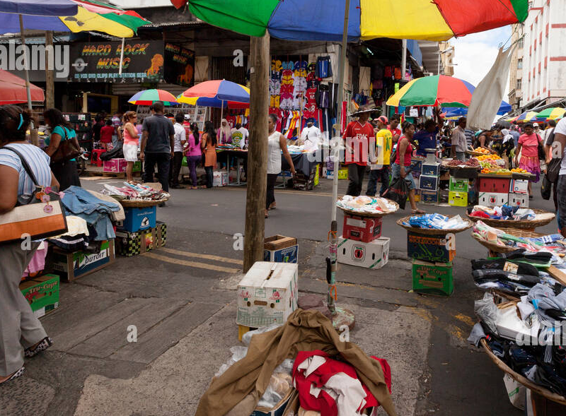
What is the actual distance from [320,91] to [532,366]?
13.8 meters

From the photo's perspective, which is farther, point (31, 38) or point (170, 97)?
point (31, 38)

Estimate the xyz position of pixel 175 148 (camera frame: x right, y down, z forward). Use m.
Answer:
(-2.67, -1.55, 11.99)

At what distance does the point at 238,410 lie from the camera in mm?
2318

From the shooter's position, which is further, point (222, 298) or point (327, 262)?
point (222, 298)

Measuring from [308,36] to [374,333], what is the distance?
3019 mm

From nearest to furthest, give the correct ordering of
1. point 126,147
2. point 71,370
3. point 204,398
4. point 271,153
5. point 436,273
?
point 204,398
point 71,370
point 436,273
point 271,153
point 126,147

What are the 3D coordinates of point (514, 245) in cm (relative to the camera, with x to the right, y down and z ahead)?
(217, 35, 399)

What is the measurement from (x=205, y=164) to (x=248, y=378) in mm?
10890

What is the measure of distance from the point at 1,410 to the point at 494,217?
15.4ft

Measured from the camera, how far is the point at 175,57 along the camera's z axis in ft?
53.3

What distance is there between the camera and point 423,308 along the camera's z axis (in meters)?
4.44

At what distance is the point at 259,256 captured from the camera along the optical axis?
4.80 meters

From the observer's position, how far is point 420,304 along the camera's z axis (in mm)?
4555

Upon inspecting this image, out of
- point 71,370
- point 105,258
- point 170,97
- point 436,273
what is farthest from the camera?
point 170,97

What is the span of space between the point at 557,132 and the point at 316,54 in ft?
37.4

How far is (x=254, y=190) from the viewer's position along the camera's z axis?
15.6ft

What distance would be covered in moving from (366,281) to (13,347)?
335cm

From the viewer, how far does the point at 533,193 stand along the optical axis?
12.3 metres

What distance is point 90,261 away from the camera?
5657 millimetres

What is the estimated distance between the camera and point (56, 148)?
616 cm

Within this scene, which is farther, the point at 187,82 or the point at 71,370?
the point at 187,82

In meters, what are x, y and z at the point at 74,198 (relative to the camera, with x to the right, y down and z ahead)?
(-2.38, -0.13, 5.65)
